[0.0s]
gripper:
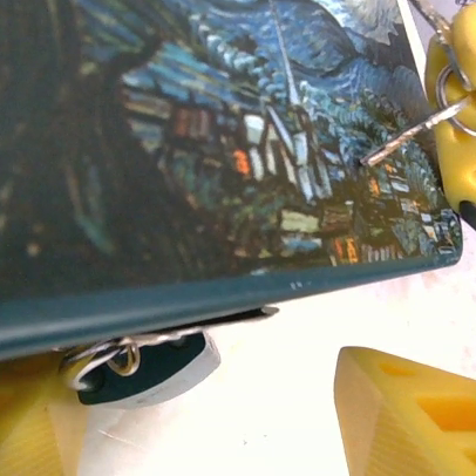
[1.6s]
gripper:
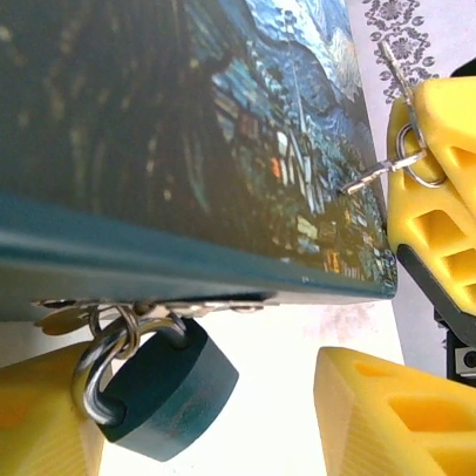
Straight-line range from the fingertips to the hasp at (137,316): 0.02 meters.
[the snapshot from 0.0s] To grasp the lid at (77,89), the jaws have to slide left.
